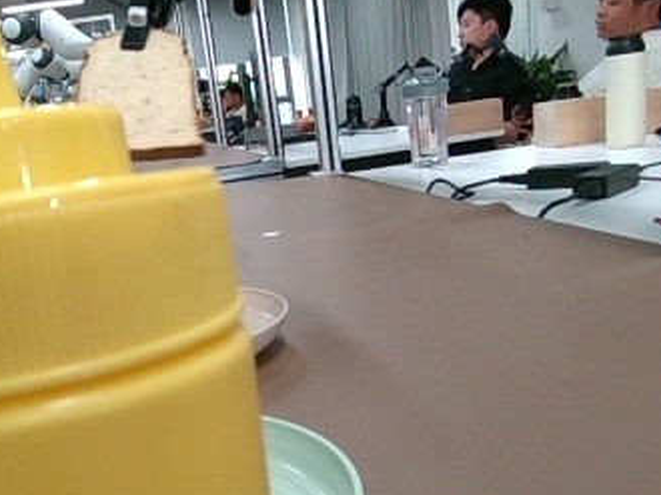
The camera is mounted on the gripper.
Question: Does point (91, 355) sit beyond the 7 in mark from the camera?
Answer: no

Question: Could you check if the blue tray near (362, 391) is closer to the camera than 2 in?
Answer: This photo doesn't show any blue tray.

